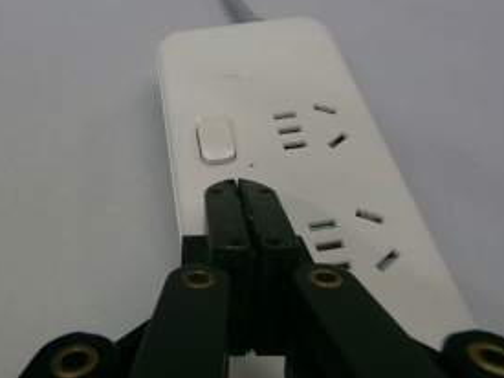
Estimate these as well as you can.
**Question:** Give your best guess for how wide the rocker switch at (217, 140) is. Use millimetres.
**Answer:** 11

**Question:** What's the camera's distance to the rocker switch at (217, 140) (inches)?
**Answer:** 5.1

